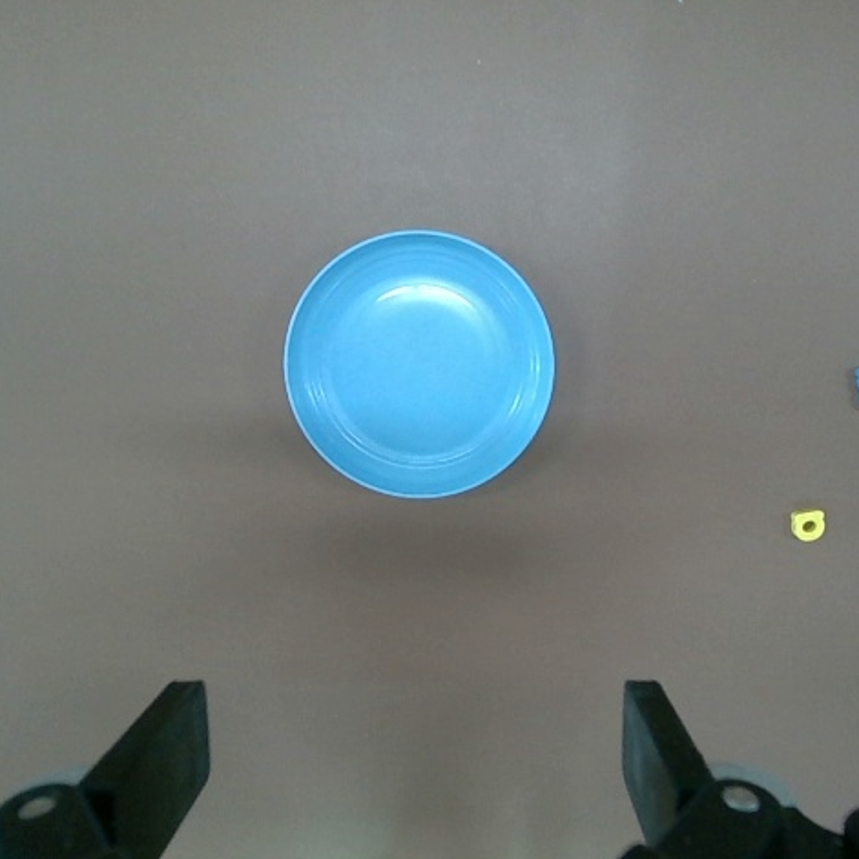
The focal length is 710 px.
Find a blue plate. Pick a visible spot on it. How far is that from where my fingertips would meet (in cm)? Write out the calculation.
Where the fingertips would meet: pixel (417, 696), depth ≈ 16.4 cm
Blue plate: pixel (416, 340), depth ≈ 53.0 cm
Ahead = object depth - fingertip depth = 53.0 - 16.4 = 36.6 cm
Right of the fingertips ≈ -2.3 cm
Down from the fingertips ≈ -12.9 cm
Distance = √(ahead² + right² + down²) = √(36.6² + (-2.3)² + (-12.9)²) = 38.9 cm
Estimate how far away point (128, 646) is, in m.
0.584
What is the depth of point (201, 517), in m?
0.562
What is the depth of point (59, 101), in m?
0.498
